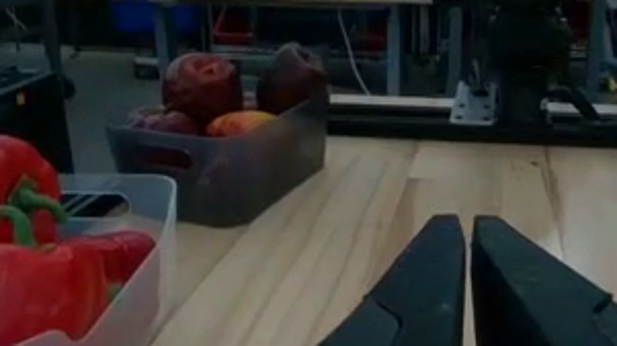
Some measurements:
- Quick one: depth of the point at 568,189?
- Approximately 60.0 cm
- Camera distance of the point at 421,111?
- Approximately 80.0 cm
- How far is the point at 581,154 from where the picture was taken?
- Approximately 67.8 cm
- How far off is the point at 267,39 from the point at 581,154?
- Approximately 316.7 cm
